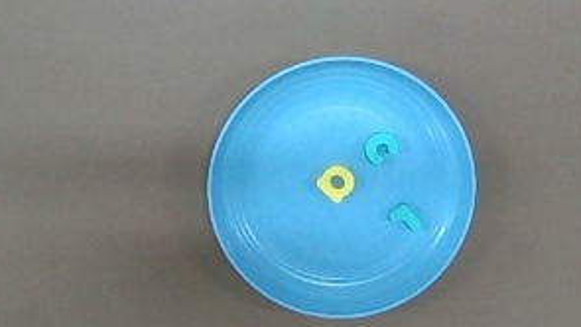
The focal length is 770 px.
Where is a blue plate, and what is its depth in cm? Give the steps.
Position in the image: (341, 174)
Endpoints: (207, 188), (475, 188)
Apparent size = 475 - 207 = 268 px
Actual size ~ 19.8 cm
Distance = focal length * actual size / apparent size = 770 * 19.8 / 268 = 56.9 cm
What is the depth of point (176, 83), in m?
0.576
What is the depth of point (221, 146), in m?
0.558
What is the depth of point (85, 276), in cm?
59.0
